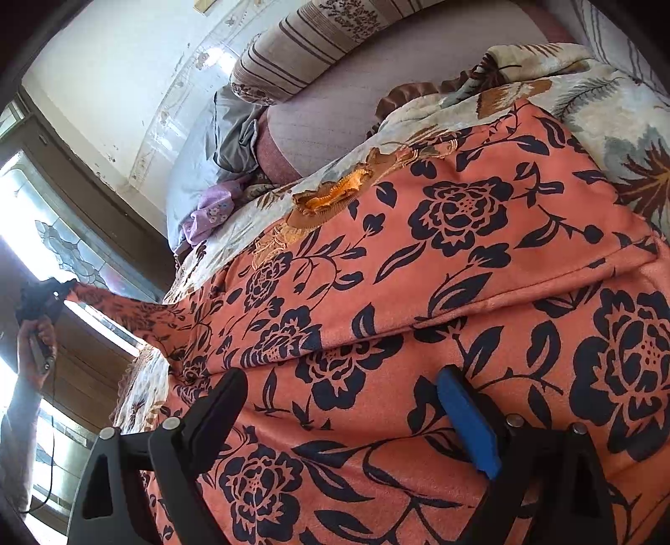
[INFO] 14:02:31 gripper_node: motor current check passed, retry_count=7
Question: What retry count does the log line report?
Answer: The log line reports a retry count of 7.

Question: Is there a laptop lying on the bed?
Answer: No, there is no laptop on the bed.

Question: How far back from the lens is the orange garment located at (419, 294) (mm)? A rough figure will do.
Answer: 124 millimeters

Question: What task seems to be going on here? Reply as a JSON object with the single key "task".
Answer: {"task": "spreading out or folding a garment on a bed"}

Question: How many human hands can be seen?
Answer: Just one

